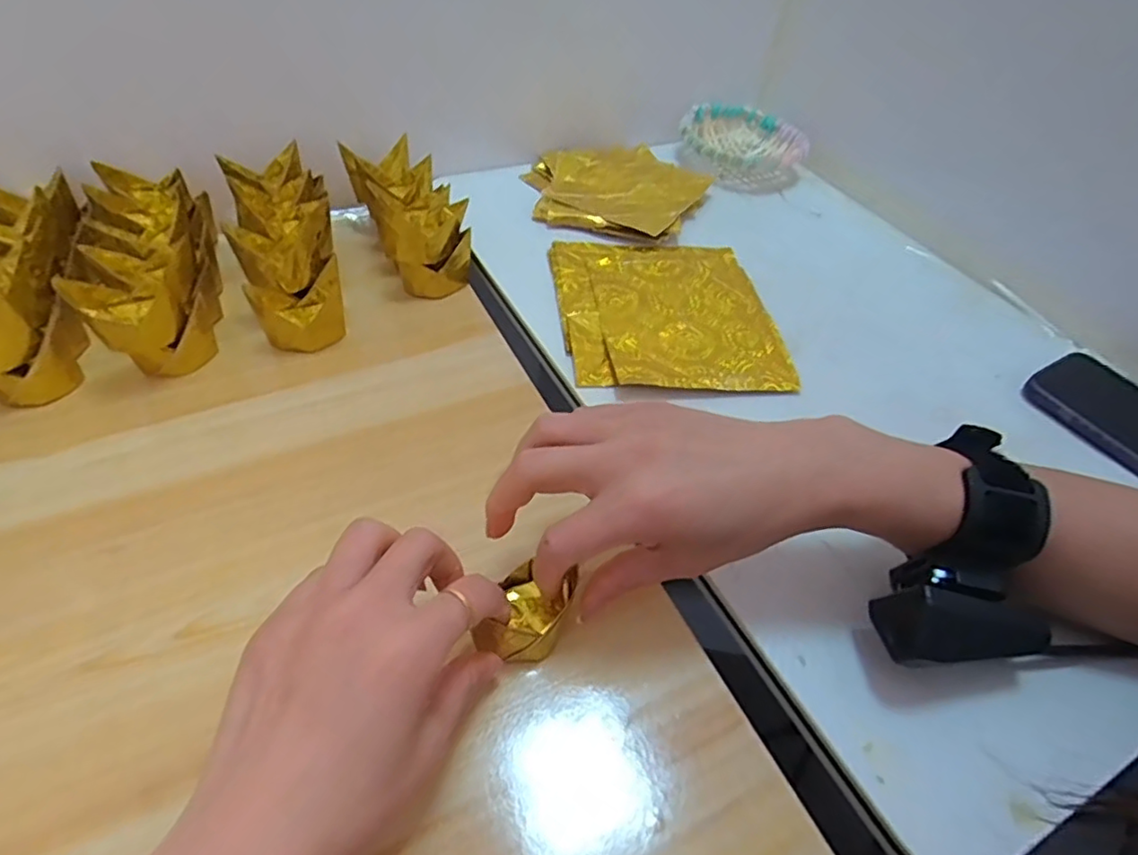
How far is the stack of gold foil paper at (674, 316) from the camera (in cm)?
45.1
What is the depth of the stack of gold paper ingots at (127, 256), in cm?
42.0
